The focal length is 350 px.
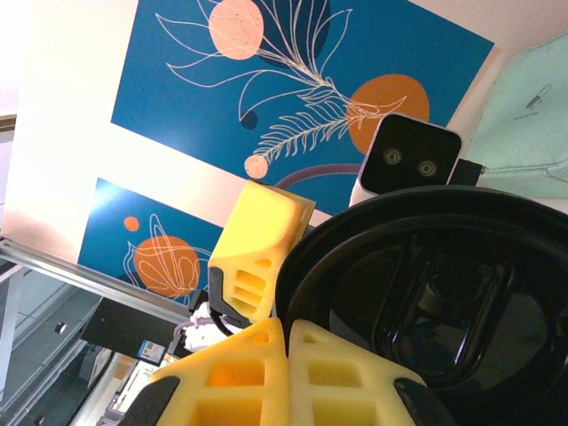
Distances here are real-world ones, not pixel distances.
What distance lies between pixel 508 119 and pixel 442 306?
58.4 cm

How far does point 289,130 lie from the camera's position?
684 millimetres

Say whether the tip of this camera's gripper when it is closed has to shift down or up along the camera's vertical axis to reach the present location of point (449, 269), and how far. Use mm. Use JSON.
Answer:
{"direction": "up", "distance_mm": 19}

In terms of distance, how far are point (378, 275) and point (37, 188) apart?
87.7 cm

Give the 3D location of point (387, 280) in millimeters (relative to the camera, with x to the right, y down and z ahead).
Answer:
(29, 18, 95)

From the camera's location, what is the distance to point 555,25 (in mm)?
595

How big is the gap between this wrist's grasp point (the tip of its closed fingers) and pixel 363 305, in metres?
0.023

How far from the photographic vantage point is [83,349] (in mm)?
4195

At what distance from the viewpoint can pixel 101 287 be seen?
0.808 m

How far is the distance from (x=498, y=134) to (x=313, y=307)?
59.8cm

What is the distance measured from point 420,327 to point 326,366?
3.7cm

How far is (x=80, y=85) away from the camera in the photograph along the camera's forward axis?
0.673 metres

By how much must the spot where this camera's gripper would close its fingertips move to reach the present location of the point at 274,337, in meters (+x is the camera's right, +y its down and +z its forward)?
(-0.003, -0.005, -0.014)

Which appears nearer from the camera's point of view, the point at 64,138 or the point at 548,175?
the point at 548,175

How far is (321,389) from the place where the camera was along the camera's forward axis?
6.1cm

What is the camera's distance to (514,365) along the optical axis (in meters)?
0.092

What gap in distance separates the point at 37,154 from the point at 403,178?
808 millimetres

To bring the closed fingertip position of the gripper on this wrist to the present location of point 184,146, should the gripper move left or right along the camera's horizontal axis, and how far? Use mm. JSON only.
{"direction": "left", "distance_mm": 200}

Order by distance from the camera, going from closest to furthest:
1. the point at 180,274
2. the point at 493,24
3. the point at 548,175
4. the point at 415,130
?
the point at 415,130
the point at 548,175
the point at 493,24
the point at 180,274

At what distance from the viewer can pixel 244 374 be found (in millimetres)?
73

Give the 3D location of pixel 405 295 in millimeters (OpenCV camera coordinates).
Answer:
(34, 23, 95)

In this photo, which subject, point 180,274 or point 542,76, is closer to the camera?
point 542,76

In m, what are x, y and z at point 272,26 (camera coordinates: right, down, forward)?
(-0.018, -0.334, 0.619)

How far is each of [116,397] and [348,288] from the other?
4552mm

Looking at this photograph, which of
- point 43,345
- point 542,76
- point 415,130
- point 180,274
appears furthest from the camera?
point 43,345

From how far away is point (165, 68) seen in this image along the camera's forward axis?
653 mm

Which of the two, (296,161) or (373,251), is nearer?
(373,251)
